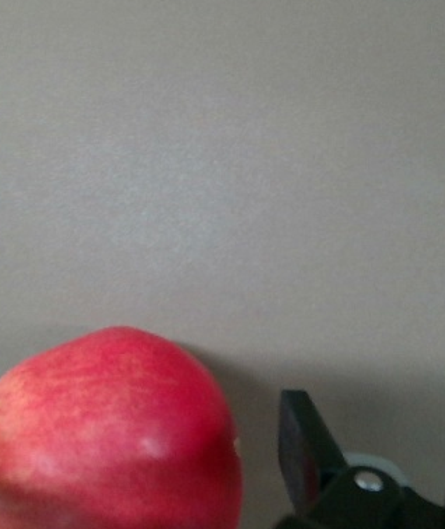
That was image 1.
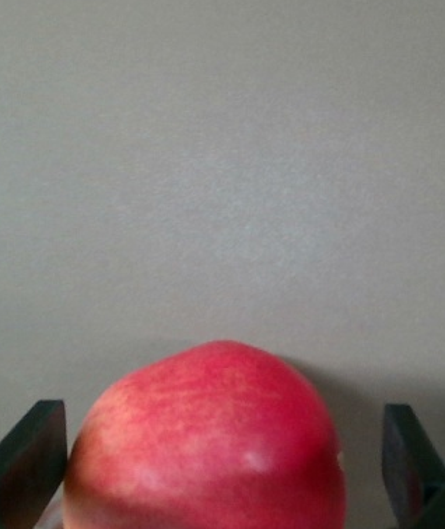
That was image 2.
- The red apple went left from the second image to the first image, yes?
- yes
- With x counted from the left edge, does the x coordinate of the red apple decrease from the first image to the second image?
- no
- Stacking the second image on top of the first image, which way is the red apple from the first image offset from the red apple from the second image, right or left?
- left
